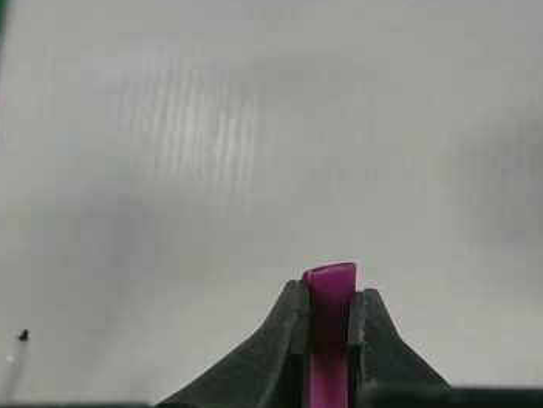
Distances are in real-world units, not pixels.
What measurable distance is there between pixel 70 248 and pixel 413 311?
17.1 centimetres

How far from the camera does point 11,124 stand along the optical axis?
1.100 ft

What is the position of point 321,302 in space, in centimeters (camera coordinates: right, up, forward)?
(1.1, -2.2, 13.8)

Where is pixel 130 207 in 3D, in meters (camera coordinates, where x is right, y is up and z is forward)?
(-0.065, -0.002, 0.301)

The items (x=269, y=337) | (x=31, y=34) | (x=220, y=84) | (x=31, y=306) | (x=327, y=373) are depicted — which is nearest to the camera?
(x=269, y=337)

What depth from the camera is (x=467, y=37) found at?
247 millimetres

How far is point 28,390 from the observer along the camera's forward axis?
0.312 meters

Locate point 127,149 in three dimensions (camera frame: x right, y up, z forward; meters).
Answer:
(-0.068, 0.026, 0.306)

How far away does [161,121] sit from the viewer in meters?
0.301

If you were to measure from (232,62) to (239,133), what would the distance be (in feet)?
0.112

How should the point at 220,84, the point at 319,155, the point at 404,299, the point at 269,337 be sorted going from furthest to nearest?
the point at 220,84, the point at 319,155, the point at 404,299, the point at 269,337

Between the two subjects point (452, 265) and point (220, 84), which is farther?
point (220, 84)

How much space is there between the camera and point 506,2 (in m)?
0.242

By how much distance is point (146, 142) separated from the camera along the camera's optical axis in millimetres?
302

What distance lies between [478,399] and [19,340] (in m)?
0.320

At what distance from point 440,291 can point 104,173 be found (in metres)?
0.171

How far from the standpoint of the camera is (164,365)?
0.284m

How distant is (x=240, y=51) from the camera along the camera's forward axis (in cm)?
28.8

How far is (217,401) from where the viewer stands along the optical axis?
80mm

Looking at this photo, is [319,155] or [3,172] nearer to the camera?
[319,155]

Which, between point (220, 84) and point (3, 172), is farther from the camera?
point (3, 172)

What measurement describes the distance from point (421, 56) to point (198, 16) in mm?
110

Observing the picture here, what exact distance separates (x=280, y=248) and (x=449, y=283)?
75mm
